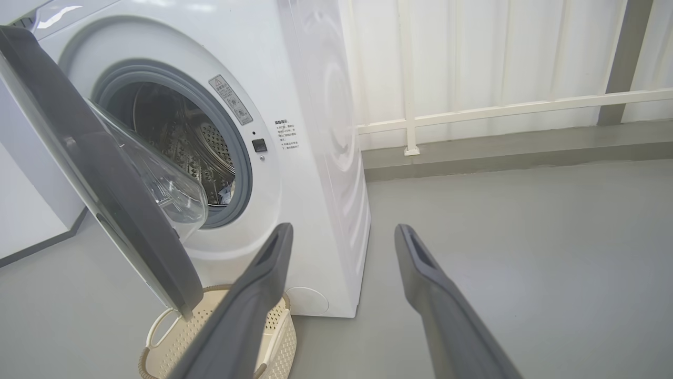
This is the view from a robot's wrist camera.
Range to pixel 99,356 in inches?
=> 27.6 inches
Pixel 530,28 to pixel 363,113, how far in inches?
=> 29.1 inches
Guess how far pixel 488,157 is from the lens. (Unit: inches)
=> 43.8 inches
